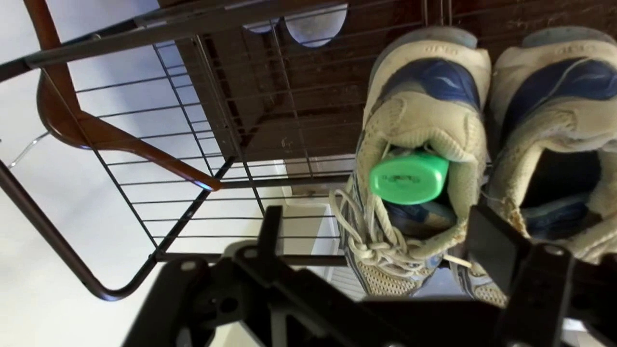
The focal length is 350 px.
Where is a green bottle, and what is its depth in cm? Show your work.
Pixel: (409, 178)
Opposite edges: (369, 177), (446, 177)
Span in pixels = 446 - 369 = 77 px
True span ≈ 4.1 cm
Distance = focal length * true span / span in pixels = 350 * 4.1 / 77 = 18.6 cm
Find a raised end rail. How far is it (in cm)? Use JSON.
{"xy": [108, 294], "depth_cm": 43.7}
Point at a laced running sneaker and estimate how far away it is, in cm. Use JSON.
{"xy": [428, 113], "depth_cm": 19.5}
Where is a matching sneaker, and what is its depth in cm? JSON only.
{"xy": [564, 104], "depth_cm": 19.2}
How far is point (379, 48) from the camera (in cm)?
58.3
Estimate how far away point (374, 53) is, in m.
0.59
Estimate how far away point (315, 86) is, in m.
0.65
